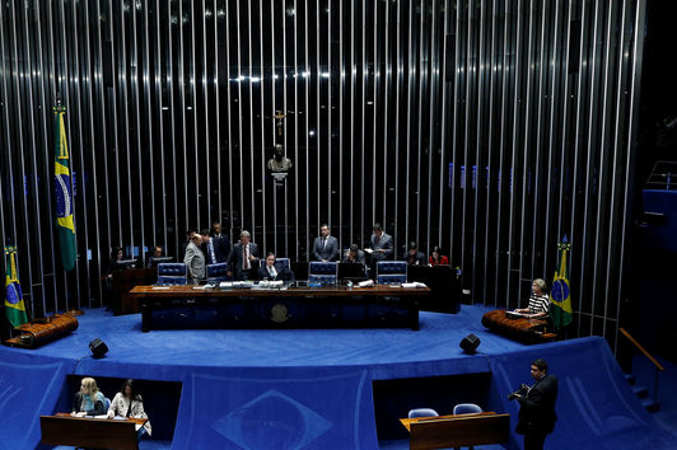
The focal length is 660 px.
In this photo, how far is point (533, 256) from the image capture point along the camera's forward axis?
1300 centimetres

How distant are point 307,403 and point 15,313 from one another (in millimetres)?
5525

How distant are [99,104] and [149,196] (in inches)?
85.4

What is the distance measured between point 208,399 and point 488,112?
8.33 metres

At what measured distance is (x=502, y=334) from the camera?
36.6 feet

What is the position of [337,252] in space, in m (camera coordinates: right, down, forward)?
(-0.02, 0.54, 12.83)

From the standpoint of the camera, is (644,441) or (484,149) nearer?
(644,441)

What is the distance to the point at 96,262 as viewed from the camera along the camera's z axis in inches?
536

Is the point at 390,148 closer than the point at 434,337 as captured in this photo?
No

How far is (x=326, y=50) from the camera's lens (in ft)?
48.9

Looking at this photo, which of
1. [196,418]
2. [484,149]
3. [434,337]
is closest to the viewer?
[196,418]

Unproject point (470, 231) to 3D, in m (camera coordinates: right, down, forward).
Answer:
(2.71, 0.16, 14.06)

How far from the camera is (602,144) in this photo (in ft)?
39.2

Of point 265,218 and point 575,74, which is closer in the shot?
point 575,74

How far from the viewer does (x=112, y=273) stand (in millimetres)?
12413

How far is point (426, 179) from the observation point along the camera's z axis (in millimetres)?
14470

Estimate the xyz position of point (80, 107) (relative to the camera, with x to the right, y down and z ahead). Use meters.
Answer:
(-5.34, -2.44, 13.39)

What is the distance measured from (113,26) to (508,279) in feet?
31.8

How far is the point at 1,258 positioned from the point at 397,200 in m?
8.20

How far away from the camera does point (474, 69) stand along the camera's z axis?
45.9ft

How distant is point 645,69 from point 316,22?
675cm

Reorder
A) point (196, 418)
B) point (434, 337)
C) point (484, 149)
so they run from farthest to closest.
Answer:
1. point (484, 149)
2. point (434, 337)
3. point (196, 418)

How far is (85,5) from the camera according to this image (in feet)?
43.8
